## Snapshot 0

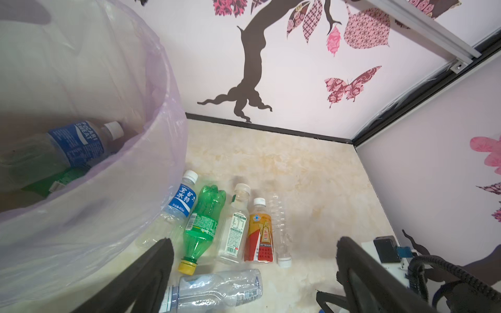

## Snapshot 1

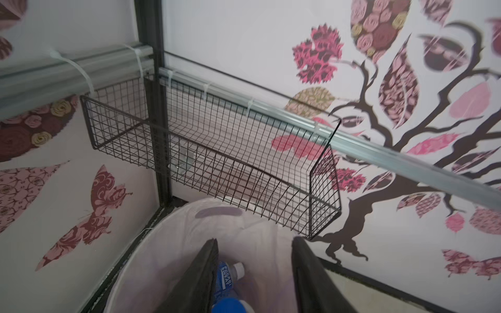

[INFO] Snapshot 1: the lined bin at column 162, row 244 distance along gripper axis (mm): 127
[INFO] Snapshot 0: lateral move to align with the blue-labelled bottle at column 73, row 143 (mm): left by 282
